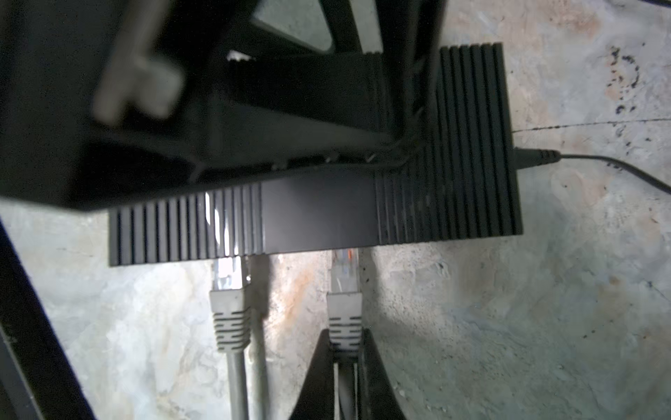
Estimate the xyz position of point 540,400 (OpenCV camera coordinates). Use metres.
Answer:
(0.087, 0.082, 0.105)

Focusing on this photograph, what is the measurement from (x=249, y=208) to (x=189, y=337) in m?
0.068

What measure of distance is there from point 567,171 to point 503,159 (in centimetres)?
5.7

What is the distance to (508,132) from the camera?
3.30 inches

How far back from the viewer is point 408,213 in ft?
0.270

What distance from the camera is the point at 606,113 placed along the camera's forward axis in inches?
4.48

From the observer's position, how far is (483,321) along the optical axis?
107mm

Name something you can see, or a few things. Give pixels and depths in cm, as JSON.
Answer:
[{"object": "plug", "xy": [343, 291], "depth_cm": 8.6}]

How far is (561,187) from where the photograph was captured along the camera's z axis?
11.1cm

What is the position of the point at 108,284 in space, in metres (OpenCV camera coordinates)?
(-0.104, 0.032, 0.104)

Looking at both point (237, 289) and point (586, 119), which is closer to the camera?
point (237, 289)

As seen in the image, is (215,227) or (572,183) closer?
(215,227)

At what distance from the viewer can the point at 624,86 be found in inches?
4.52

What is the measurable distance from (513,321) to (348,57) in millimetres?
126

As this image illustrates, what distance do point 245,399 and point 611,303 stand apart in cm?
16.7

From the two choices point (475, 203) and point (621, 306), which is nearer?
point (475, 203)

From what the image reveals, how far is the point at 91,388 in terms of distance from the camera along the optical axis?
0.101 m

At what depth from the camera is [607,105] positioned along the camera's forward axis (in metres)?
0.114
